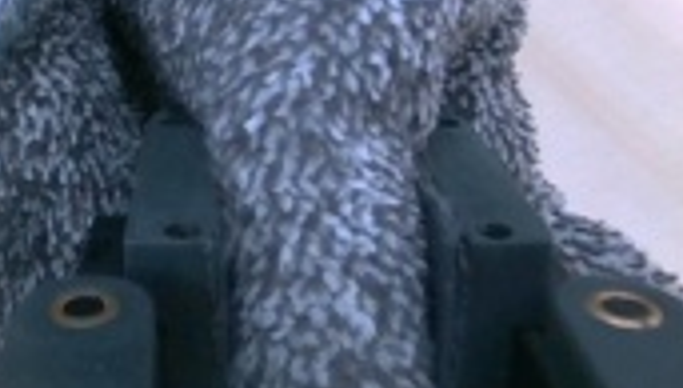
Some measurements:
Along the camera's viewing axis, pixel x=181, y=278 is 71 mm out.
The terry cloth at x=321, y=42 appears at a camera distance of 82 mm.
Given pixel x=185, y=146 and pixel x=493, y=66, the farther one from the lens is pixel x=493, y=66.
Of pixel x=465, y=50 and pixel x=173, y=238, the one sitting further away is pixel x=465, y=50.
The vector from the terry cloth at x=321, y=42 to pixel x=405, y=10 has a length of 9 mm.
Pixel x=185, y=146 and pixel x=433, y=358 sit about 31 mm from each other.
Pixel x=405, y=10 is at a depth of 84 mm.
